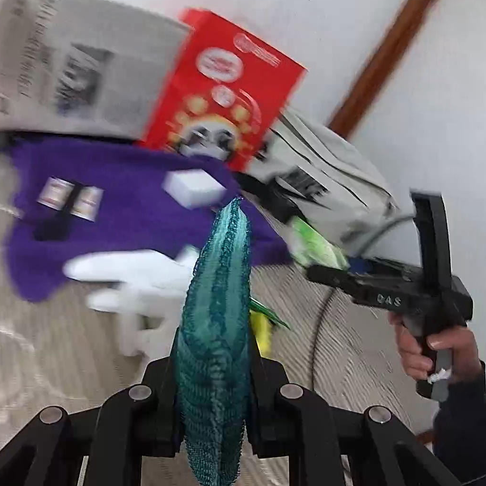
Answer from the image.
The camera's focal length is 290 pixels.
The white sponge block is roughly 3.1 in across.
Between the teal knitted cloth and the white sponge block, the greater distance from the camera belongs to the white sponge block.
